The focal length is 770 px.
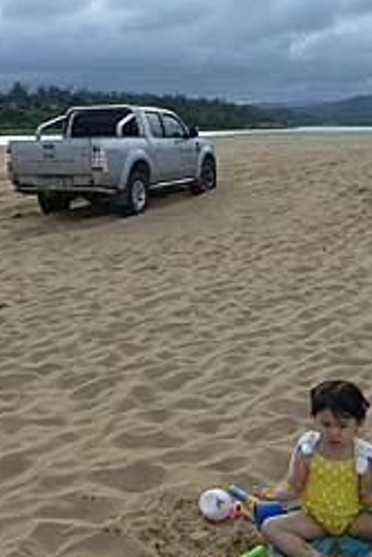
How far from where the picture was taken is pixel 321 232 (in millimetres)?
11663

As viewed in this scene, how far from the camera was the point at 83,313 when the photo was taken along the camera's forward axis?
7458 mm

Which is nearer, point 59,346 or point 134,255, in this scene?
point 59,346

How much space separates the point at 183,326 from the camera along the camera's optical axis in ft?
22.9

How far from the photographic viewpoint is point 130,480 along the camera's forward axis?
13.8 feet

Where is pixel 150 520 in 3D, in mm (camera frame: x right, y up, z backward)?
(-170, -1164, -3766)

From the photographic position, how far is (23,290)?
8.37 m

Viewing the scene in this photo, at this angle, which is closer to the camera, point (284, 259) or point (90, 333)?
point (90, 333)

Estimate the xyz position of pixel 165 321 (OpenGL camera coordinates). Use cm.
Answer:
(-18, -40, -712)

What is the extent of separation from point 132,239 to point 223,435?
6.91 m

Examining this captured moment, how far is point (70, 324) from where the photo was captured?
7.09 meters

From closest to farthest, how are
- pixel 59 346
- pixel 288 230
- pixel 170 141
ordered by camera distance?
pixel 59 346 < pixel 288 230 < pixel 170 141

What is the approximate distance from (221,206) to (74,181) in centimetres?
330

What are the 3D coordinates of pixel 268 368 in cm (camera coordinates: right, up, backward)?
(62, -67, -578)

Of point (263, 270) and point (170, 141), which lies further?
point (170, 141)

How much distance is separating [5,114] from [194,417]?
71.5 metres

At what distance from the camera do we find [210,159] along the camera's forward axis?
16.9 metres

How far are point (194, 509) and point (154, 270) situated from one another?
18.2ft

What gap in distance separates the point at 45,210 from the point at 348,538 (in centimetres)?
1141

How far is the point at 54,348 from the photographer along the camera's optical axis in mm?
6402

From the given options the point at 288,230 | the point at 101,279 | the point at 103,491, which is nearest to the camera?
the point at 103,491

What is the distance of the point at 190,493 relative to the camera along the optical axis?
403cm

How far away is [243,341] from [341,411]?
331 cm
